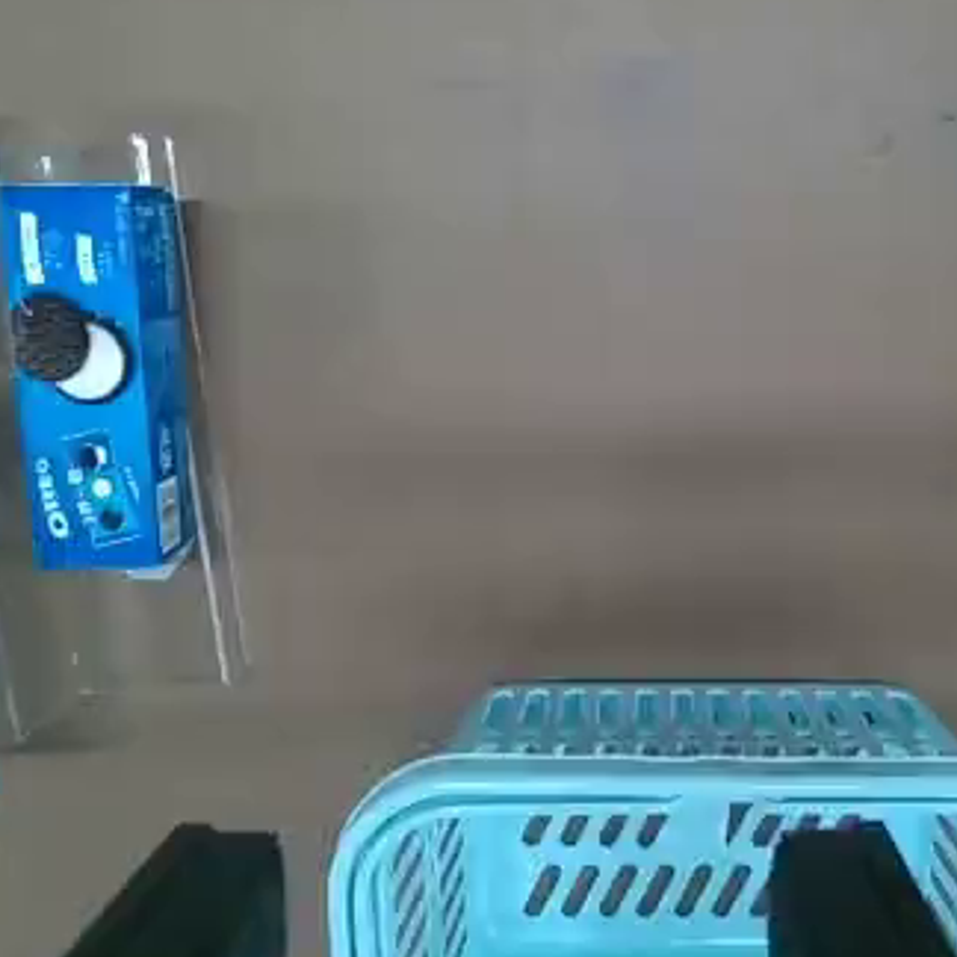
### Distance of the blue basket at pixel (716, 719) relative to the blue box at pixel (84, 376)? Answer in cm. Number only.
34.2

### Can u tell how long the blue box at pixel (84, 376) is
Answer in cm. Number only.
17.4

